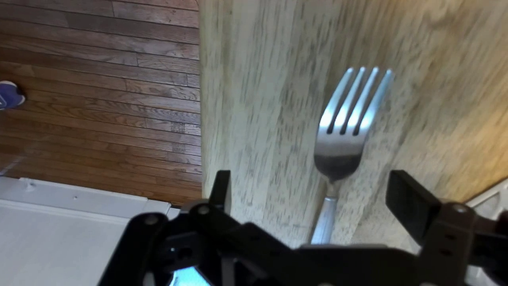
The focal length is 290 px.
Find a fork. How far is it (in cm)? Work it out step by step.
Location: (344, 124)
Edge pixels: (315, 143), (360, 160)
Apparent size = sqrt((360 - 315)**2 + (160 - 143)**2) = 48 px
True size ~ 2.8 cm
Depth = focal length * true size / apparent size = 290 * 2.8 / 48 = 16.9 cm
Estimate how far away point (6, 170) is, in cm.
168.2
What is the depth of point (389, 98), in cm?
14.6
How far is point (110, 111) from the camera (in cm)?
135.3
